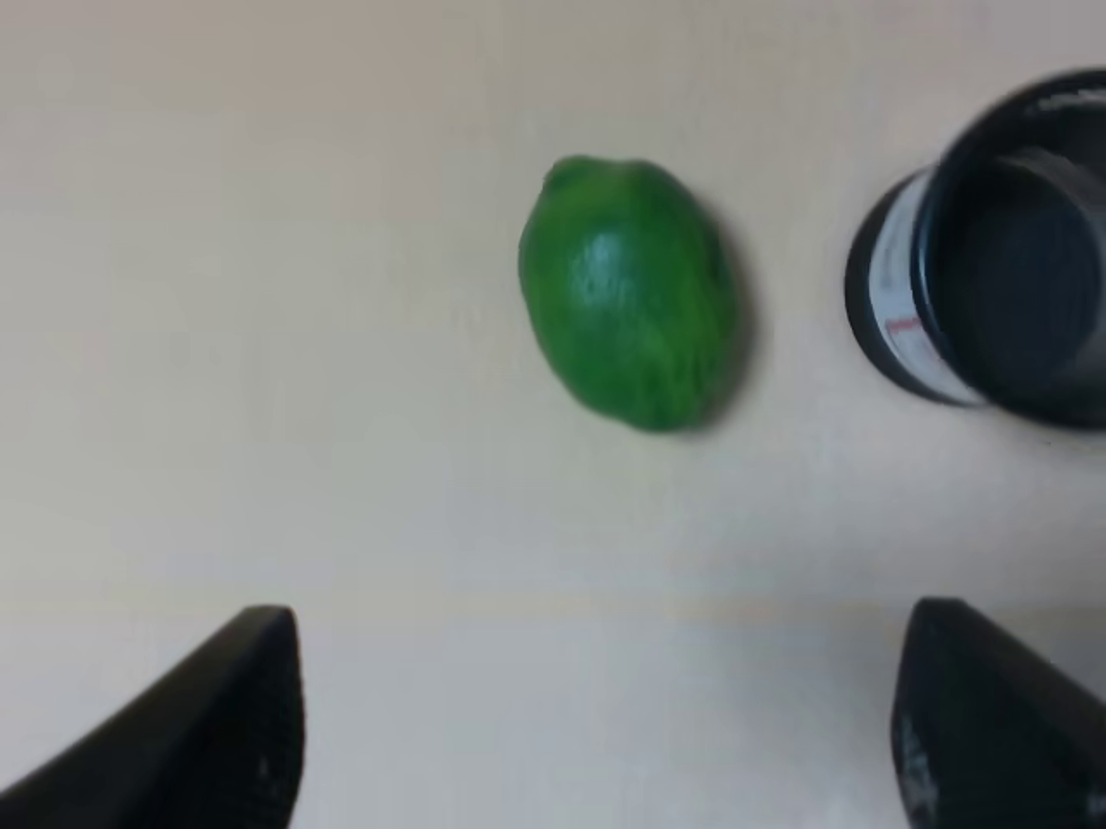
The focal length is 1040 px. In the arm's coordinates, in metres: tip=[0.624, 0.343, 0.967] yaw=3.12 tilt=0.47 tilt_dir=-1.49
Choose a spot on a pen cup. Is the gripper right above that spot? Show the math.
Pen cup: pixel (1003, 259)
Spot straight below the gripper: (603, 557)
Error right in the picture ≈ 0.093 m
Error up in the picture ≈ 0.073 m
Picture right, in the arm's axes = (cos(yaw), sin(yaw)) = (cos(3.12), sin(3.12)) = (-1.000, 0.022)
Picture up, in the arm's axes = (-sin(yaw), cos(yaw)) = (-0.022, -1.000)
Move = error right * picture right + error up * picture up = 0.093 * (-1.000, 0.022) + 0.073 * (-0.022, -1.000) = (-0.095, -0.071) m
Target = tip + move = (0.624, 0.343) + (-0.095, -0.071) = (0.529, 0.272) m
Length of the move = sqrt((-0.095)^2 + (-0.071)^2) = 0.119 m
Lined up (within 0.02 m)? 0.119 >= 0.02, so no
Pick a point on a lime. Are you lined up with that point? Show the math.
Lime: pixel (631, 291)
Spot straight below the gripper: (603, 557)
Error right in the picture ≈ 0.008 m
Error up in the picture ≈ 0.072 m
Picture right, in the arm's axes = (cos(yaw), sin(yaw)) = (cos(3.12), sin(3.12)) = (-1.000, 0.022)
Picture up, in the arm's axes = (-sin(yaw), cos(yaw)) = (-0.022, -1.000)
Move = error right * picture right + error up * picture up = 0.008 * (-1.000, 0.022) + 0.072 * (-0.022, -1.000) = (-0.010, -0.072) m
Target = tip + move = (0.624, 0.343) + (-0.010, -0.072) = (0.614, 0.271) m
Length of the move = sqrt((-0.010)^2 + (-0.072)^2) = 0.073 m
Lined up (within 0.02 m)? 0.073 >= 0.02, so no
